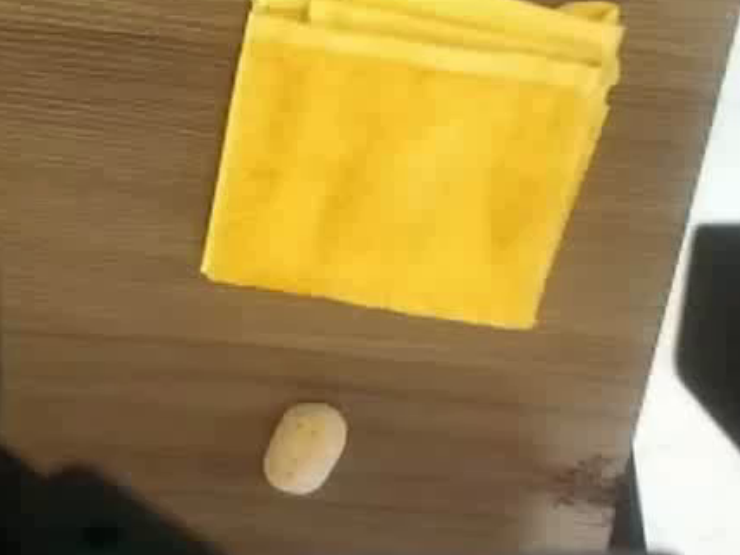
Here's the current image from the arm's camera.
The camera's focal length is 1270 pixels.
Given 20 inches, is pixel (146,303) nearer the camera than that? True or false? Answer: False.
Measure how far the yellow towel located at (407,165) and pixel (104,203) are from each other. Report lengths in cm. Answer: 16.8 centimeters.
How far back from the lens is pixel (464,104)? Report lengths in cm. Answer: 67.8 centimeters.
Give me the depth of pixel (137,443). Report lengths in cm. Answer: 76.4 centimeters.
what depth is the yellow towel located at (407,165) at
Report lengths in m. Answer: 0.691 meters.
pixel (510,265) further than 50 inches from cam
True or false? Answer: False.
